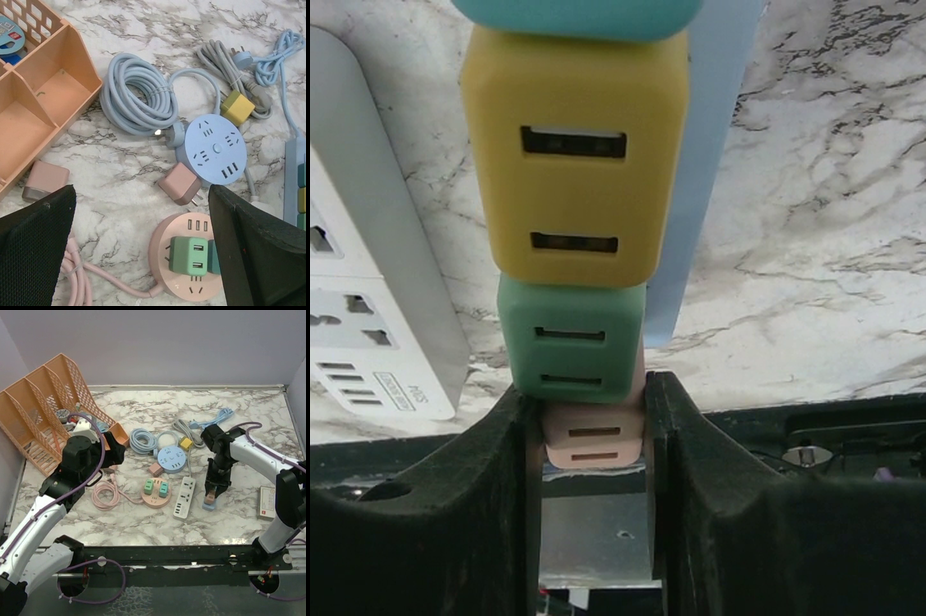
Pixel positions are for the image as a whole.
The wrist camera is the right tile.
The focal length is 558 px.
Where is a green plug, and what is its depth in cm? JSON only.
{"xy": [572, 348], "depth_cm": 10.3}
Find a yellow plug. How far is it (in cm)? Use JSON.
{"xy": [576, 154], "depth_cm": 6.9}
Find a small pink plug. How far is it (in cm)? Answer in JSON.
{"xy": [595, 438], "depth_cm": 13.3}
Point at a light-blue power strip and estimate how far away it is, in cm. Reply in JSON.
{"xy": [712, 168], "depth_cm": 12.6}
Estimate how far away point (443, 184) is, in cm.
16.9
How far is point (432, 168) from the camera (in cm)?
16.4
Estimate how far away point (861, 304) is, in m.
0.216
